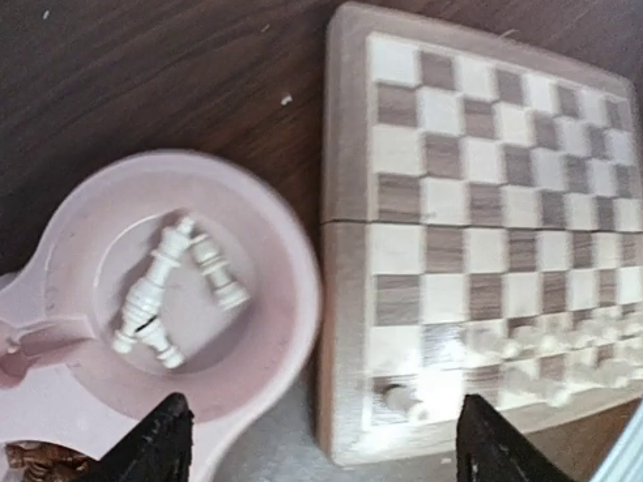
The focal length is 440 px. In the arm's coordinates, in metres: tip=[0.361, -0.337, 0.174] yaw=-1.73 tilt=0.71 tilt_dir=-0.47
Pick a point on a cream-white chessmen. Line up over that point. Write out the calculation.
Cream-white chessmen: pixel (143, 325)
Spot straight below the gripper: (264, 355)
Gap right in the picture ~ -0.065 m
Gap up in the picture ~ 0.011 m
Picture right, in the arm's axes = (cos(yaw), sin(yaw)) = (cos(-1.73), sin(-1.73)) = (-0.159, -0.987)
Picture up, in the arm's axes = (-sin(yaw), cos(yaw)) = (0.987, -0.159)
Move = gap right * picture right + gap up * picture up = -0.065 * (-0.159, -0.987) + 0.011 * (0.987, -0.159) = (0.021, 0.062) m
Goal = tip + move = (0.361, -0.337) + (0.021, 0.062) = (0.382, -0.275) m
Length of the move = sqrt(0.021**2 + 0.062**2) = 0.065 m
Lined up already (within 0.02 m)? 0.065 >= 0.02, so no
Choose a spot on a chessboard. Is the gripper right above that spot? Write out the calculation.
Chessboard: pixel (488, 264)
Spot straight below the gripper: (264, 355)
Gap right in the picture ~ 0.140 m
Gap up in the picture ~ 0.049 m
Picture right, in the arm's axes = (cos(yaw), sin(yaw)) = (cos(-1.73), sin(-1.73)) = (-0.159, -0.987)
Picture up, in the arm's axes = (-sin(yaw), cos(yaw)) = (0.987, -0.159)
Move = gap right * picture right + gap up * picture up = 0.140 * (-0.159, -0.987) + 0.049 * (0.987, -0.159) = (0.026, -0.146) m
Goal = tip + move = (0.361, -0.337) + (0.026, -0.146) = (0.387, -0.483) m
Length of the move = sqrt(0.026**2 + (-0.146)**2) = 0.148 m
Lined up (within 0.02 m)? 0.148 >= 0.02, so no
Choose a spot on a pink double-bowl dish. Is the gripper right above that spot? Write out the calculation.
Pink double-bowl dish: pixel (41, 371)
Spot straight below the gripper: (264, 355)
Gap right in the picture ~ -0.109 m
Gap up in the picture ~ -0.013 m
Picture right, in the arm's axes = (cos(yaw), sin(yaw)) = (cos(-1.73), sin(-1.73)) = (-0.159, -0.987)
Picture up, in the arm's axes = (-sin(yaw), cos(yaw)) = (0.987, -0.159)
Move = gap right * picture right + gap up * picture up = -0.109 * (-0.159, -0.987) + (-0.013) * (0.987, -0.159) = (0.005, 0.110) m
Goal = tip + move = (0.361, -0.337) + (0.005, 0.110) = (0.366, -0.227) m
Length of the move = sqrt(0.005**2 + 0.110**2) = 0.110 m
Lined up (within 0.02 m)? 0.110 >= 0.02, so no
